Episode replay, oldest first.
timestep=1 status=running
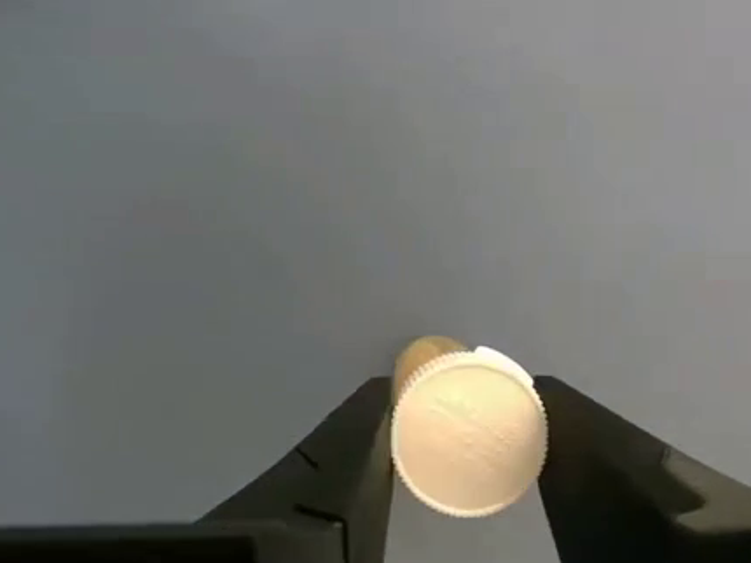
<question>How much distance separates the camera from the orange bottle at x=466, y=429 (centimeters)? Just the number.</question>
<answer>9</answer>
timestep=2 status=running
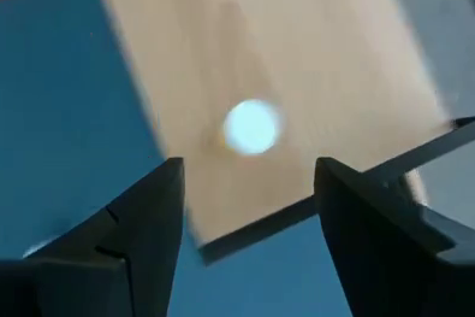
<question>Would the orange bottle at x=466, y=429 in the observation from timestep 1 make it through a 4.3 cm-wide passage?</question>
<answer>yes</answer>
